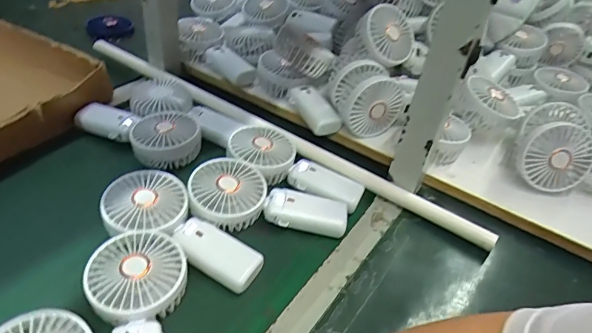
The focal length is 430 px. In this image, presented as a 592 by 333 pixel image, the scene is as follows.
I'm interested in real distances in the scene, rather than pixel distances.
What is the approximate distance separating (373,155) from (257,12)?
13.28 inches

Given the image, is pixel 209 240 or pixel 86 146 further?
pixel 86 146

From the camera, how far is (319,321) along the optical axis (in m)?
0.406

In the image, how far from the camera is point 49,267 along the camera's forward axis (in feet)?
1.593

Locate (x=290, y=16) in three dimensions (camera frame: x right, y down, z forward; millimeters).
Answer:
(-9, -263, 750)

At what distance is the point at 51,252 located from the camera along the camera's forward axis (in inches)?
19.27

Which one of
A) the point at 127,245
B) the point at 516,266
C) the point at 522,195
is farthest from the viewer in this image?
the point at 522,195

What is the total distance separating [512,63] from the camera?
0.771 meters

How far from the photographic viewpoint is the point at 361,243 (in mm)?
491

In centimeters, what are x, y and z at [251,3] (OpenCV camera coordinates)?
(-7.8, -28.7, 75.7)

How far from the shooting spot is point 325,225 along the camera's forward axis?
48.7 cm

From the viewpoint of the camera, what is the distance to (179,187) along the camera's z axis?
477mm

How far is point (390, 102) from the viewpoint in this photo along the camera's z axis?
583mm

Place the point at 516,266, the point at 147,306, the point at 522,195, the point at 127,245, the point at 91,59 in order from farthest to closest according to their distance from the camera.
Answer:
the point at 91,59 → the point at 522,195 → the point at 516,266 → the point at 127,245 → the point at 147,306

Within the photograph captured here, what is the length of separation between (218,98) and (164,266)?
0.306 meters

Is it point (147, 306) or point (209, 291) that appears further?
point (209, 291)

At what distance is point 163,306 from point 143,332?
0.085 feet

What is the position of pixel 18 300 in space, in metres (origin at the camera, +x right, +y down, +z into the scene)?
(-0.303, 0.147, 0.470)

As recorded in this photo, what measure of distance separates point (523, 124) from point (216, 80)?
46.0cm

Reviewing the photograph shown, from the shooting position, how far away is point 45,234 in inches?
19.31

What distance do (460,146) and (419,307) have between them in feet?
0.759

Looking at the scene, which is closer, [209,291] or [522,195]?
[209,291]

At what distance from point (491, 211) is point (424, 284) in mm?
153
